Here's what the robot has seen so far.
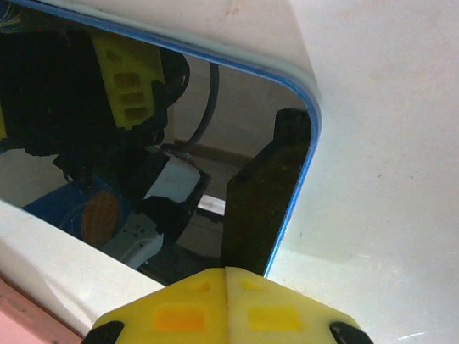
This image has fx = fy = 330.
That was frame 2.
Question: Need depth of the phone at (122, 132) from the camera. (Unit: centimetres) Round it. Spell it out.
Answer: Ten centimetres.

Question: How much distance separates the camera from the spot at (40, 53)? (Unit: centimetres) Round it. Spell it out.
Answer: Ten centimetres.

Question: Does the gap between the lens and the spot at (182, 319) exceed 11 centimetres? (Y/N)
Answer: N.

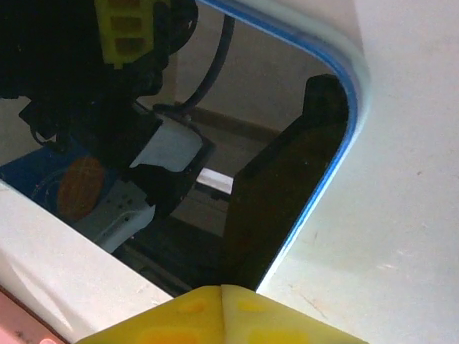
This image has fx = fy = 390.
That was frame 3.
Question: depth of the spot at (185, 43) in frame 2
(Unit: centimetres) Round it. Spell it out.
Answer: Nine centimetres.

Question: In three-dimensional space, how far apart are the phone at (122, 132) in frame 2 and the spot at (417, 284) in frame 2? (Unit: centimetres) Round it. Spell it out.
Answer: Ten centimetres.

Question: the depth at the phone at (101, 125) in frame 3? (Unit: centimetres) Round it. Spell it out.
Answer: Ten centimetres.

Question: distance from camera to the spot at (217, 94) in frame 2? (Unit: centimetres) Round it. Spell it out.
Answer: Nine centimetres.

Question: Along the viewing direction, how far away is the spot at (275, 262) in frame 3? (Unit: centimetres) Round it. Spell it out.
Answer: Ten centimetres.

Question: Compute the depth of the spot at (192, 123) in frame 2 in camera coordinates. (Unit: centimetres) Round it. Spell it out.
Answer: Nine centimetres.

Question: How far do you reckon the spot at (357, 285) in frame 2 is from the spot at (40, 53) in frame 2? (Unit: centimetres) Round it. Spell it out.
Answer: Twelve centimetres.

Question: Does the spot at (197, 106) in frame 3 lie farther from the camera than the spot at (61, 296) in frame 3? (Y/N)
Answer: N.

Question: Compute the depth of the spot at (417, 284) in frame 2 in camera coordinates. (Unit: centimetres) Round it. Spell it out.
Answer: Nine centimetres.

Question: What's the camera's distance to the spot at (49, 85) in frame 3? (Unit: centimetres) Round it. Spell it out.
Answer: Ten centimetres.

